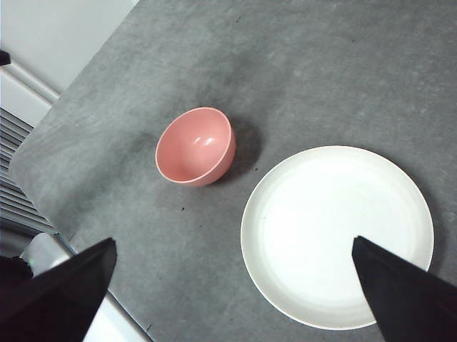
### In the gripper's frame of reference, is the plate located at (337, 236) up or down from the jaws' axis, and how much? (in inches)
Move the gripper 5.1in down.

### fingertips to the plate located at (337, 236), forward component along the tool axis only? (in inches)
The plate located at (337, 236) is 8.1in ahead.

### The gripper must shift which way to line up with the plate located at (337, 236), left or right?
From what I can see, right.

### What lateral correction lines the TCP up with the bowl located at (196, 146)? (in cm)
Maybe 5.8cm to the left.

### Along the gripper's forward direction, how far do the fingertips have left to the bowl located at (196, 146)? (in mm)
Around 371mm to go.

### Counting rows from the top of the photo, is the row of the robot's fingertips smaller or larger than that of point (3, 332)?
The row number is smaller for the robot's fingertips.

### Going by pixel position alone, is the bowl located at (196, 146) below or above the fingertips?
In the frame, the bowl located at (196, 146) is above the fingertips.

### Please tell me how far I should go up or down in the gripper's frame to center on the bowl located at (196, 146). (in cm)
Go 7.3cm down.

